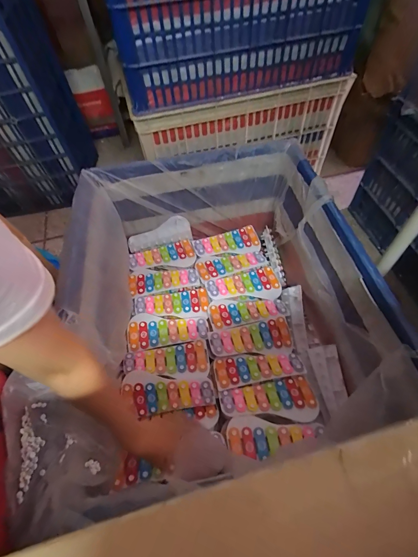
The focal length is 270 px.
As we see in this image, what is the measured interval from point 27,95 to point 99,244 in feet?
2.459

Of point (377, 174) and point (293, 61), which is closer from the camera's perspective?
point (293, 61)

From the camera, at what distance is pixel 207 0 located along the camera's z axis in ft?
2.673

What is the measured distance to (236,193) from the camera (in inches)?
35.91

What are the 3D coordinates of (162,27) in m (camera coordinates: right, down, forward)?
(-0.128, -0.687, 0.840)

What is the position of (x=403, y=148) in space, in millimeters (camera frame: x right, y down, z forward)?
(643, -421, 943)

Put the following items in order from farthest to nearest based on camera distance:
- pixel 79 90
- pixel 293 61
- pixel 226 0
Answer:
1. pixel 79 90
2. pixel 293 61
3. pixel 226 0

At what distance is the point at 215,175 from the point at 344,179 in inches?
35.49

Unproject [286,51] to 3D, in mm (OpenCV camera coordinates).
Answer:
(240, -690, 923)

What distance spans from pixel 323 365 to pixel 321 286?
0.692 ft

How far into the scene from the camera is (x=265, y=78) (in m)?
0.988

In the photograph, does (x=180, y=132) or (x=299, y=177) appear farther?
(x=180, y=132)

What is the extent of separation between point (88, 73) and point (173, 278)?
4.462ft

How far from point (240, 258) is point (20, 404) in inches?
27.61

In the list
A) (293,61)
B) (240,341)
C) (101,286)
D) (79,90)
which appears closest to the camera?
(101,286)

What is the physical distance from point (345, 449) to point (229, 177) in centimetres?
82.7

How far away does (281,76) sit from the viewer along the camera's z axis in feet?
3.251

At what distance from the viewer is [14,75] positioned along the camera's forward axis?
988mm

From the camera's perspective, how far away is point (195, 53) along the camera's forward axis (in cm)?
88.7

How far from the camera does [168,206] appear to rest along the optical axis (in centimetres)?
91.7

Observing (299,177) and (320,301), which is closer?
(320,301)

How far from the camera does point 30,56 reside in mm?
1177

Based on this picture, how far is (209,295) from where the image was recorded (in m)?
0.841
